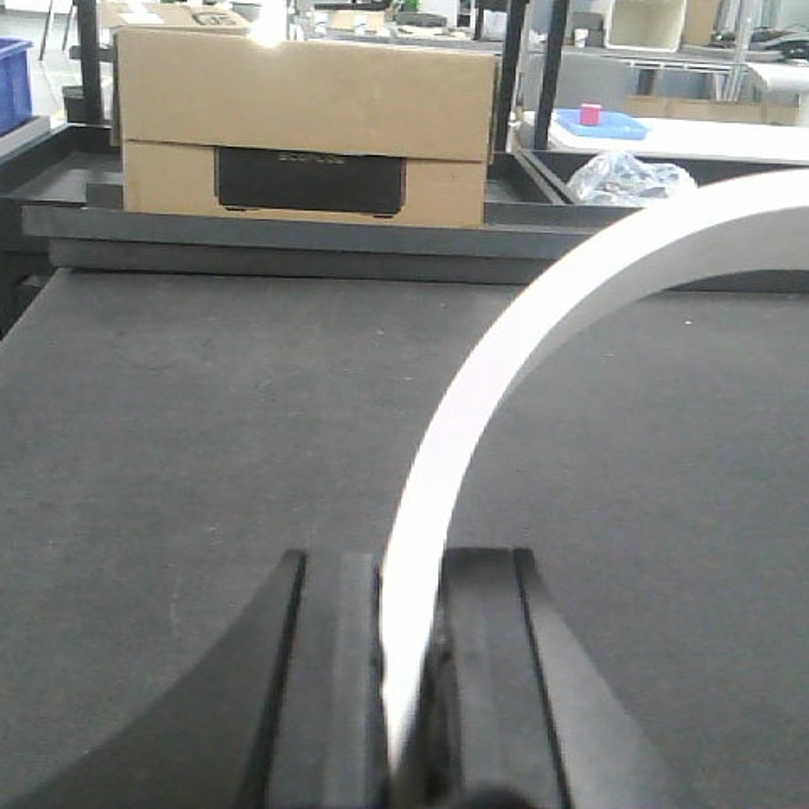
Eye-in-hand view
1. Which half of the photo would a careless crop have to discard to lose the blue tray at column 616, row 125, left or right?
right
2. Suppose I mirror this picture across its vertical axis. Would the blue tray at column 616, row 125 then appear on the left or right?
left
